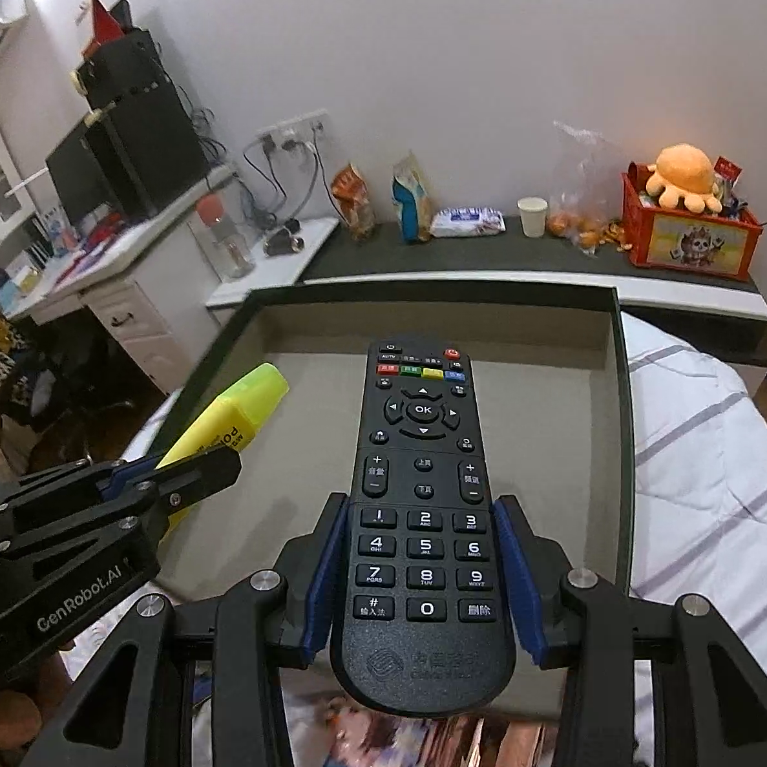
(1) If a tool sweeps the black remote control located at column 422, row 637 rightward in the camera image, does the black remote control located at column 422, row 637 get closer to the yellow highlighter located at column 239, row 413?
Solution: No
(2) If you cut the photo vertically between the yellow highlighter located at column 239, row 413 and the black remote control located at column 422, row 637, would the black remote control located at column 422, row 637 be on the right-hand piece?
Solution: Yes
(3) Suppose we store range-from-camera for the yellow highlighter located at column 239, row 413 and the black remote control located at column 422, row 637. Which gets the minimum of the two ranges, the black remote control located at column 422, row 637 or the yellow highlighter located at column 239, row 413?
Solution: The black remote control
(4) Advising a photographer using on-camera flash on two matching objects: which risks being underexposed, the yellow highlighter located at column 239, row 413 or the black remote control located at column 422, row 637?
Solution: The yellow highlighter
